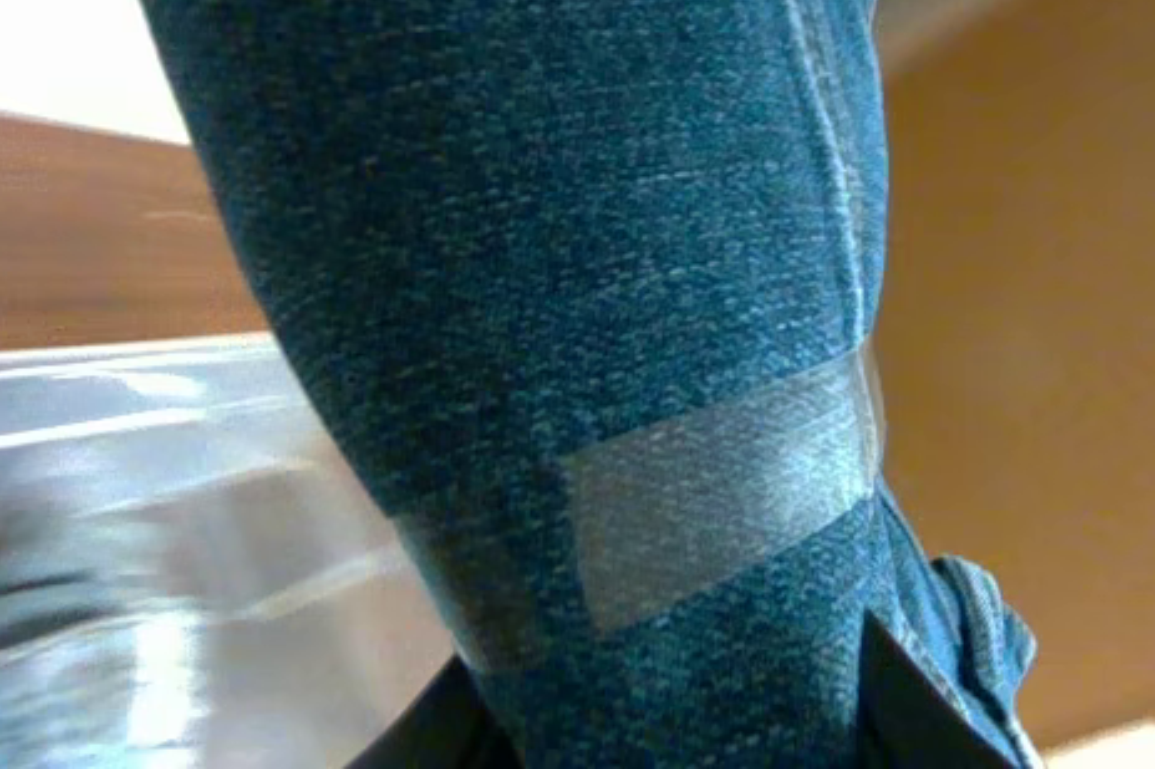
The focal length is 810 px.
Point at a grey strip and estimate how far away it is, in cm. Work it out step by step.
Location: (698, 494)
Edges: (702, 412), (757, 564)
Span in pixels = sqrt((757 - 702)^2 + (564 - 412)^2) = 162 px
True span: about 1.3 cm
Distance = focal length * true span / span in pixels = 810 * 1.3 / 162 = 6.5 cm
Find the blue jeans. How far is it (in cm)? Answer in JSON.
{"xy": [526, 73], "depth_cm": 5.9}
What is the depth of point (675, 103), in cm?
6.4
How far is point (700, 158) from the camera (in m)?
0.07
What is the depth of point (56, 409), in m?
0.35
